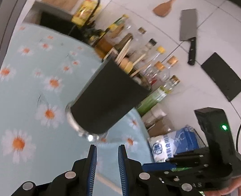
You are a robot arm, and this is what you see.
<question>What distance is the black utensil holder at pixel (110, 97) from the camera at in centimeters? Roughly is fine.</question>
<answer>approx. 24 cm</answer>
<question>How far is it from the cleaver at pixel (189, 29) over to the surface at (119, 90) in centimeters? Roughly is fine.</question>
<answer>approx. 49 cm</answer>
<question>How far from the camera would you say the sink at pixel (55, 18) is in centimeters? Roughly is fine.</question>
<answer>approx. 82 cm</answer>
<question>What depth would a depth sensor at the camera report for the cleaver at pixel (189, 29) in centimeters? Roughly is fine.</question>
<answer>approx. 49 cm</answer>
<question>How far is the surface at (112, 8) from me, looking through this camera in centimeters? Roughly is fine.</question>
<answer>approx. 92 cm</answer>
